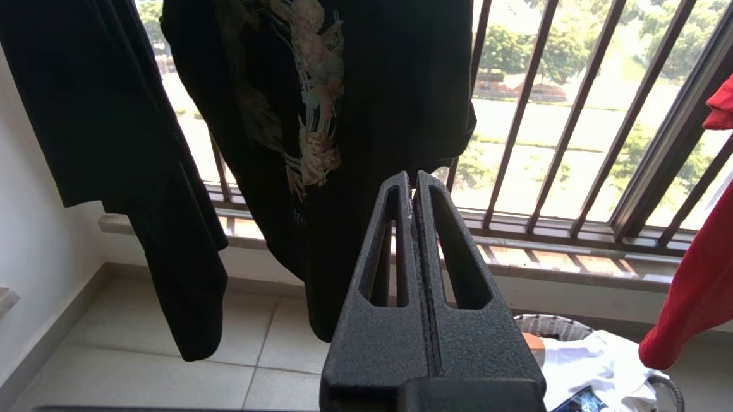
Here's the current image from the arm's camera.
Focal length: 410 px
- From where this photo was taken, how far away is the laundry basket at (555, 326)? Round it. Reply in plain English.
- From the lens, the laundry basket at (555, 326) is about 102cm away.
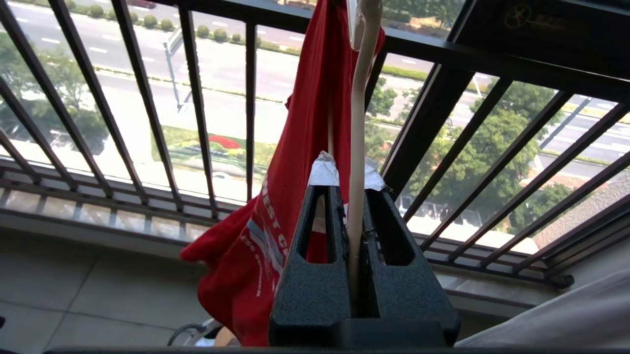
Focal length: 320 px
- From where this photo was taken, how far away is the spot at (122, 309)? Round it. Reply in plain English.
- From the lens, the spot at (122, 309) is about 123cm away.
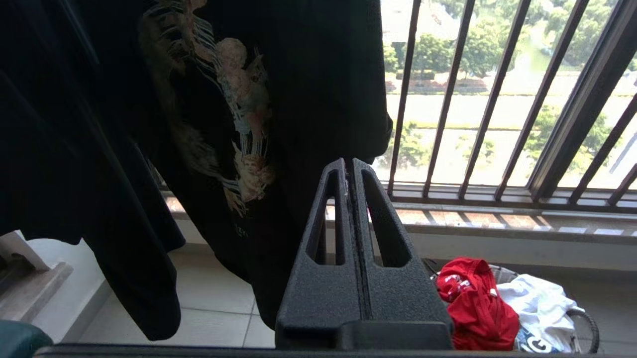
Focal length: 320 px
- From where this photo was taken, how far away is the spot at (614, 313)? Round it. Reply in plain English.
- From the lens, the spot at (614, 313) is about 119cm away.
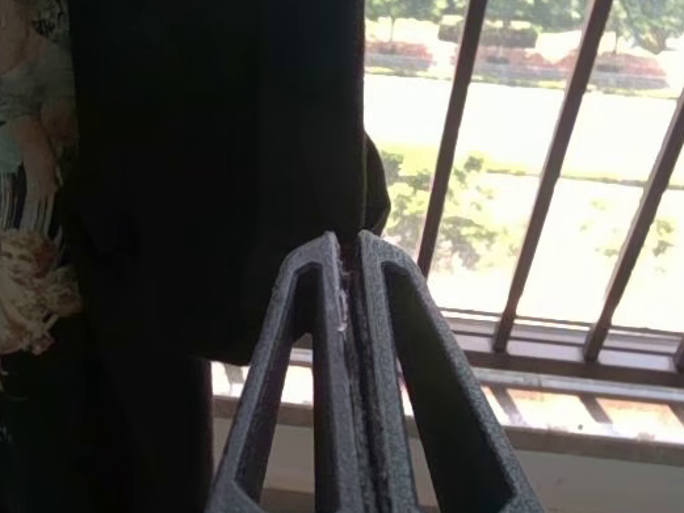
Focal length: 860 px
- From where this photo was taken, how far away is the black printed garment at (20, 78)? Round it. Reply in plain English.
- From the lens, the black printed garment at (20, 78) is about 18cm away.
